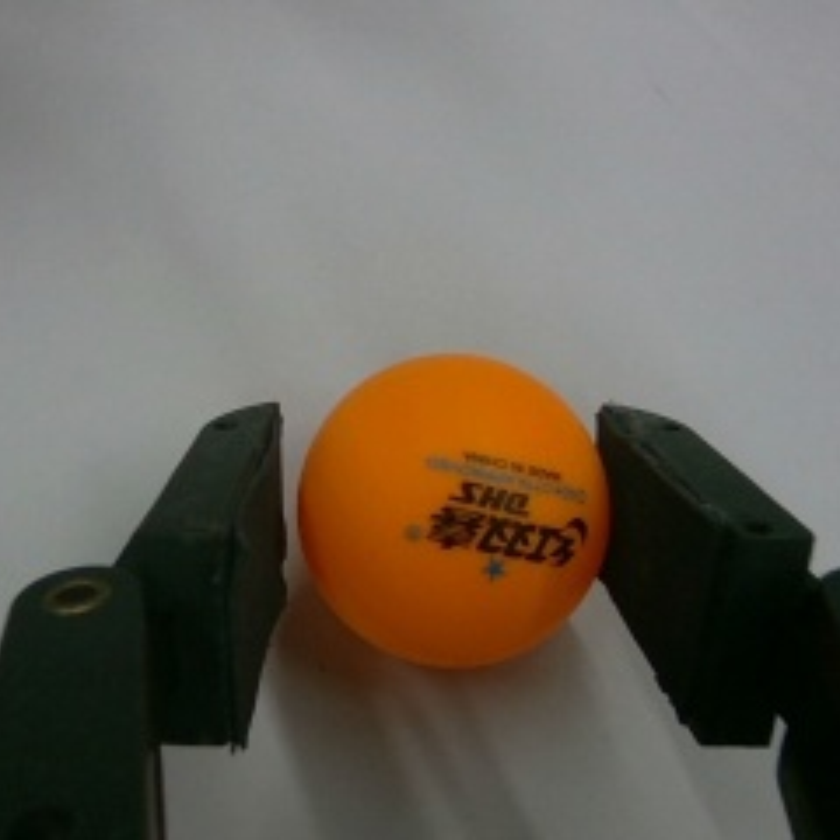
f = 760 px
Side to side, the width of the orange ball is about 3.2 cm.
